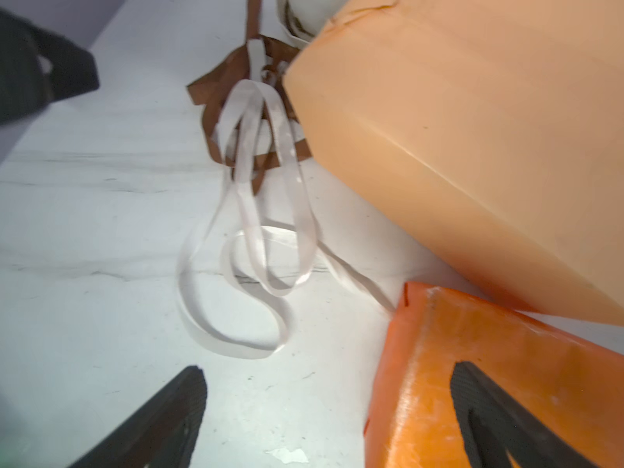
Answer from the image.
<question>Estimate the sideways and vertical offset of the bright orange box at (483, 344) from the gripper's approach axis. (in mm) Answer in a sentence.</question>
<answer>To line the gripper up with the bright orange box at (483, 344) in its own frame, it should move 101 mm right and 50 mm down.</answer>
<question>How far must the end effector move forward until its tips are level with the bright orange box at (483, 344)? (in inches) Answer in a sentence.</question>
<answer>Along the gripper's pointing direction, the bright orange box at (483, 344) lies ahead of the fingertips by 2.3 in.</answer>
